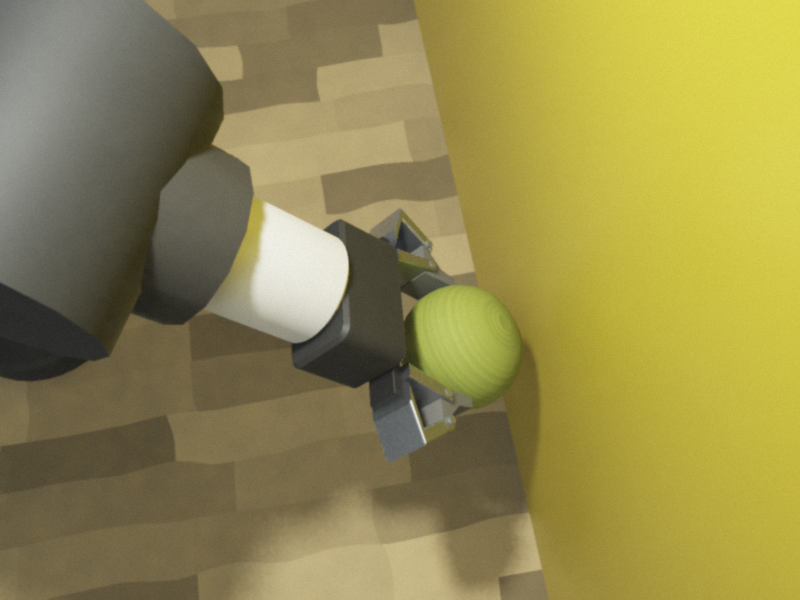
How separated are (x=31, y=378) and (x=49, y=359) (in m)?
0.03

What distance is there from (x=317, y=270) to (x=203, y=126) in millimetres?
80

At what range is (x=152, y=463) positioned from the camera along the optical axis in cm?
58.9

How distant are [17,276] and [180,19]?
59.4cm

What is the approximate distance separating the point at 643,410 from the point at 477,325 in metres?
0.13

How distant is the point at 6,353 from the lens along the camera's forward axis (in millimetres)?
589

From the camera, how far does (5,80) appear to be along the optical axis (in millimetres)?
249

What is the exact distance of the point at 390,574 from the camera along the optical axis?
0.56 m

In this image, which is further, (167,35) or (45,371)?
(45,371)

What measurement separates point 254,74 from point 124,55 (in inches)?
19.03

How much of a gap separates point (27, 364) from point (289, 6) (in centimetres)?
42.2

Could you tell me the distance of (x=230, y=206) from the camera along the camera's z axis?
305 mm

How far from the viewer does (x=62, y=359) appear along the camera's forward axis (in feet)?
1.95

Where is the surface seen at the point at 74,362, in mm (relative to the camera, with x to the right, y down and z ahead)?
(-257, 49, 607)

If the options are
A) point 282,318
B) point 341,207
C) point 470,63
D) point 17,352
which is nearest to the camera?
point 282,318

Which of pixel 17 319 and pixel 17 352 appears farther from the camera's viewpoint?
pixel 17 352

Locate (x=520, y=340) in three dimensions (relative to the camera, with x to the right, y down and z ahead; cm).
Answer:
(6.7, 2.2, 42.5)

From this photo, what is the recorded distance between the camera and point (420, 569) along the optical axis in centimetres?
55.7

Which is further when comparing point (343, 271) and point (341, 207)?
point (341, 207)

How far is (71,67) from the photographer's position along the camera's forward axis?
0.846 feet

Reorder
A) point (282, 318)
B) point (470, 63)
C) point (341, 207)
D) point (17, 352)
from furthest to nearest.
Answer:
point (341, 207) → point (17, 352) → point (470, 63) → point (282, 318)

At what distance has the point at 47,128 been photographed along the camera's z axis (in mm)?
250

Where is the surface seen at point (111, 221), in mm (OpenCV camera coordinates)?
(-99, -27, 263)
